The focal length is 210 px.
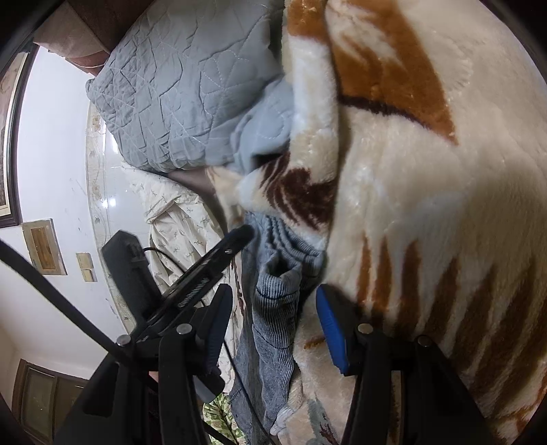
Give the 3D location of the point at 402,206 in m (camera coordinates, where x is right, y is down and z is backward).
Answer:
(0.056, -0.012, -0.077)

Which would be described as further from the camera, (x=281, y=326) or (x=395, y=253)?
(x=281, y=326)

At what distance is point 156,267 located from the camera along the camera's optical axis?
63.0 centimetres

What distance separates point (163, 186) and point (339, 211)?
475 mm

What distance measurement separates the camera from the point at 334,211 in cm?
11.7

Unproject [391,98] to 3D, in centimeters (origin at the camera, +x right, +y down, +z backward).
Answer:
(5.4, -6.2, -6.9)

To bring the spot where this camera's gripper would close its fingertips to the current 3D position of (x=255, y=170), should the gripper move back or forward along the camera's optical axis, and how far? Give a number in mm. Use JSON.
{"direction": "forward", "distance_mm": 53}

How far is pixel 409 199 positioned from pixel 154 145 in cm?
42.4

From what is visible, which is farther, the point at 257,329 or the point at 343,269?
the point at 257,329

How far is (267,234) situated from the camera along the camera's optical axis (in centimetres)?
16.2

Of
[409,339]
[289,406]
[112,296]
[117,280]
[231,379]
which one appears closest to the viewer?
[409,339]

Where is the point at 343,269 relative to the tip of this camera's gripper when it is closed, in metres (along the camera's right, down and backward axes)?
(0.040, -0.016, 0.013)

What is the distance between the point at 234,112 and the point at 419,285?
21.2cm

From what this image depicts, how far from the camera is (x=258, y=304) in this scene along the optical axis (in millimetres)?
132

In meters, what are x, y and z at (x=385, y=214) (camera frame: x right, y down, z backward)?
(0.052, -0.009, -0.086)

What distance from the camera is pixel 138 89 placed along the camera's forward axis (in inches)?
10.71

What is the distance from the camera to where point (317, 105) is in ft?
0.290

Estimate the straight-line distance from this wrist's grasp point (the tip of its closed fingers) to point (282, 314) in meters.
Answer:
0.016

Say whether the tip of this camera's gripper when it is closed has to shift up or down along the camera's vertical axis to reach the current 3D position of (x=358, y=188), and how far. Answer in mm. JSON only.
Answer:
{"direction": "up", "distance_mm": 60}

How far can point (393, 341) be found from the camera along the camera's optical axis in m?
0.070

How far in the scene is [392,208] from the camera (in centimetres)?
8.2

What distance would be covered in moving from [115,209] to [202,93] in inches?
31.56

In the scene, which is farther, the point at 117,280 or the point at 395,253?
the point at 117,280

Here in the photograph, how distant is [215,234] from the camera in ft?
1.599

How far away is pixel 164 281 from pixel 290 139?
69.5cm

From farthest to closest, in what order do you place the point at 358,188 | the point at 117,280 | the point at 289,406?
the point at 289,406 > the point at 117,280 > the point at 358,188

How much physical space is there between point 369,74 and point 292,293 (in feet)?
0.424
